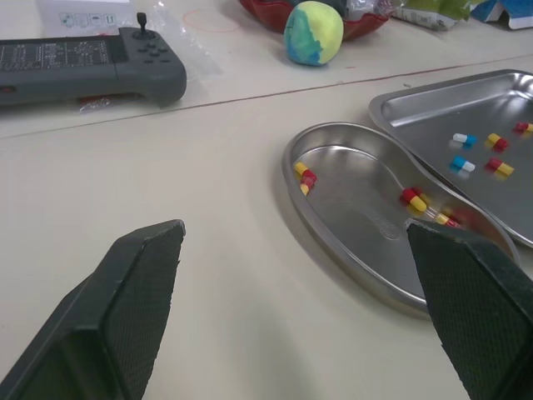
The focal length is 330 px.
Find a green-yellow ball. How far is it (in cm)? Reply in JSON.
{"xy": [313, 28], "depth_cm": 36.0}
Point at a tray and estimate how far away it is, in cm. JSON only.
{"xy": [480, 106], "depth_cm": 39.4}
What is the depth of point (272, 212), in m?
0.22
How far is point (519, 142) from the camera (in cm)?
34.8
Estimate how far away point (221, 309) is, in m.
0.17
